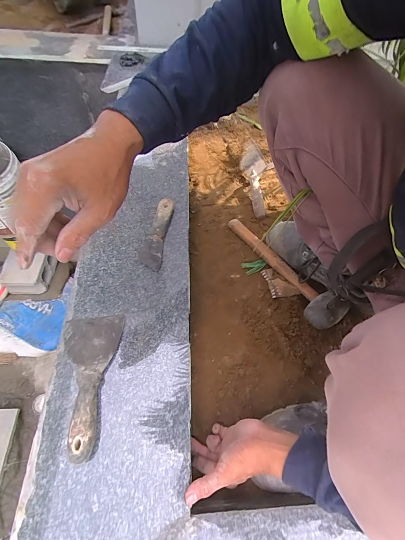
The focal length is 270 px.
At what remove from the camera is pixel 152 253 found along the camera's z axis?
0.525 m

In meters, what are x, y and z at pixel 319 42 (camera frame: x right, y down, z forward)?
(0.105, -0.205, 0.242)

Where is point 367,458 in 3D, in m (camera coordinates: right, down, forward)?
(0.071, 0.082, 0.116)

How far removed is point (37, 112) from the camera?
1.091m

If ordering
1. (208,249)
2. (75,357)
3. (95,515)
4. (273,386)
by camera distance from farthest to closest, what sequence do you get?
(208,249) > (273,386) > (75,357) > (95,515)

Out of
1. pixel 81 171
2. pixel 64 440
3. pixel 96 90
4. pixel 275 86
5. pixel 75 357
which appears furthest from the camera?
pixel 96 90

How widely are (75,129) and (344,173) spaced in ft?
4.042

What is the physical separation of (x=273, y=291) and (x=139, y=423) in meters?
0.366

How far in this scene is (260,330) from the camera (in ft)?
1.787

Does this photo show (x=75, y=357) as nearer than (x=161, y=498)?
No

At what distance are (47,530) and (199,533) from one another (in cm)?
18.3

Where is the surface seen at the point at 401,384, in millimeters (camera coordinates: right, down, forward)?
(80, 46, 108)

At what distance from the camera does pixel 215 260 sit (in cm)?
64.7

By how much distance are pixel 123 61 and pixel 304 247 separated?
836mm

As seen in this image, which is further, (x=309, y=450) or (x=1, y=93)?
(x=1, y=93)

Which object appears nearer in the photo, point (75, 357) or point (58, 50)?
point (75, 357)

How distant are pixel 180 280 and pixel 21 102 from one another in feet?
3.616

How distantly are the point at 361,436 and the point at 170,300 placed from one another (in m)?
0.388

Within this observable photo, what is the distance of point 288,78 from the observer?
27.3cm

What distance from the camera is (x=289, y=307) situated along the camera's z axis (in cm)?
57.8

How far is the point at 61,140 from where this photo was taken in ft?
4.011

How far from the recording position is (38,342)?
4.599ft

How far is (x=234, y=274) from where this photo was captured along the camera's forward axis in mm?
631
